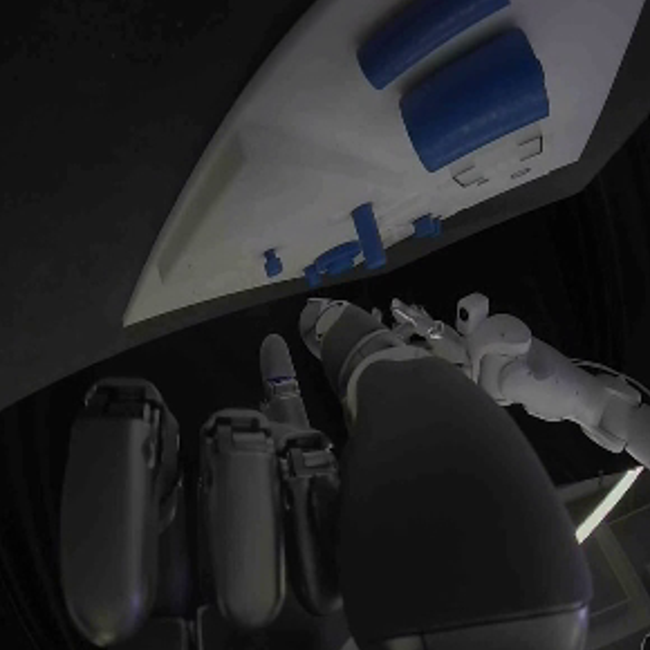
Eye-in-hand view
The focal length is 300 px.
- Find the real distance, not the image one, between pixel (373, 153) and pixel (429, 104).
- 62mm.
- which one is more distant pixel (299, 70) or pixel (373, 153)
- Pixel (373, 153).
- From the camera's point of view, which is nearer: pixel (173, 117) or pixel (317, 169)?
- Pixel (173, 117).
